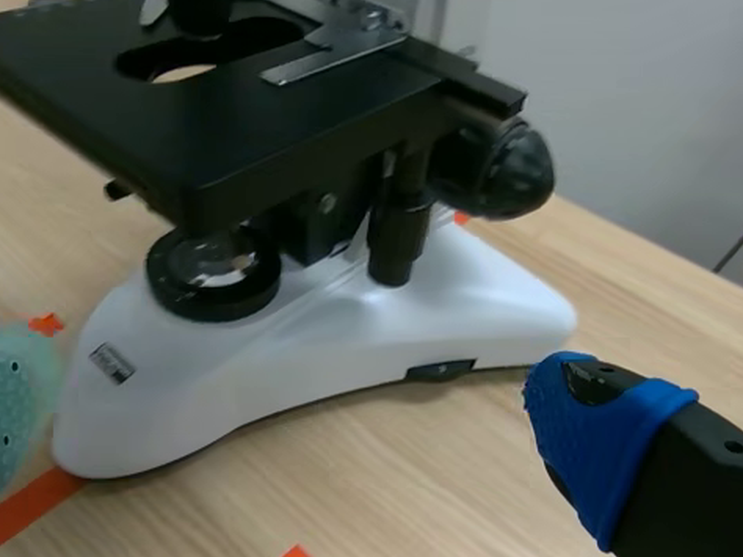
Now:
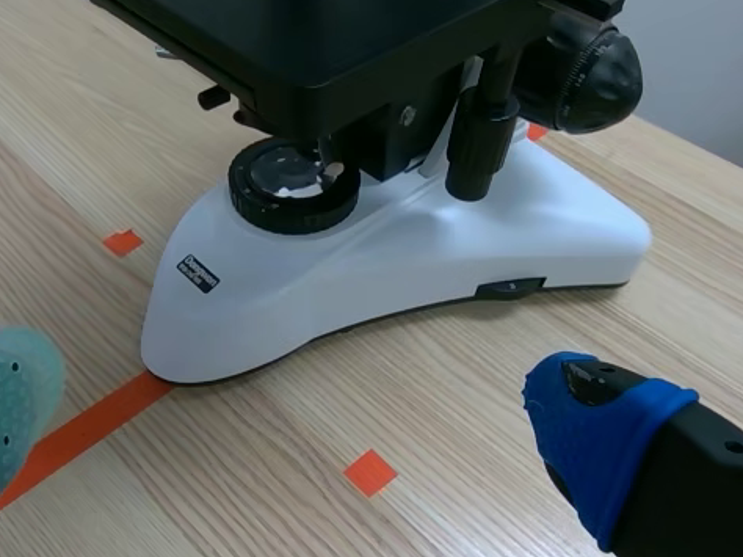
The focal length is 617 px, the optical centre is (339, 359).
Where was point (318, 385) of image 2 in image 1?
[243, 476]
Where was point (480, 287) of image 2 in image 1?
[410, 370]
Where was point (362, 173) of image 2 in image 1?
[285, 259]
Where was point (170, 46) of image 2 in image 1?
moved
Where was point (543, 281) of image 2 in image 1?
[473, 363]
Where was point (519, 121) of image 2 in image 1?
[441, 208]
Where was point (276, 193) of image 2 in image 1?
[193, 282]
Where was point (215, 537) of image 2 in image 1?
out of view
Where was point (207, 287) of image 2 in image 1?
[121, 378]
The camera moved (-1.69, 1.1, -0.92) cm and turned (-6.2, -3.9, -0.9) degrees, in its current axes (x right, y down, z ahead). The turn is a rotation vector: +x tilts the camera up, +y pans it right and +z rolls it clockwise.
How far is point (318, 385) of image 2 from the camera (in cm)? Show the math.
Same point in image 1: (243, 476)
Lens distortion: small
With the camera's turn undone = (243, 476) rotated by (6.2, 3.9, 0.9) degrees = (285, 406)
Parallax in x = 285 - 318 = -33 px
Pixels from centre = 285 - 339 = -54 px
Depth = (focal length * move right - pixels from centre * move ahead) / parallax = (617 * (-1.69) - (-54) * (-0.92)) / (-33) = (-1042.73 - 49.68) / (-33) = -1092.41 / (-33) = 33.1 cm
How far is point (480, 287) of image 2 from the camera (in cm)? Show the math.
Same point in image 1: (410, 370)
Lens distortion: small
With the camera's turn undone = (410, 370) rotated by (6.2, 3.9, 0.9) degrees = (454, 304)
Parallax in x = 454 - 480 = -26 px
Pixels from centre = 454 - 339 = 115 px
Depth = (focal length * move right - pixels from centre * move ahead) / parallax = (617 * (-1.69) - 115 * (-0.92)) / (-26) = (-1042.73 - (-105.8)) / (-26) = -936.93 / (-26) = 36.0 cm
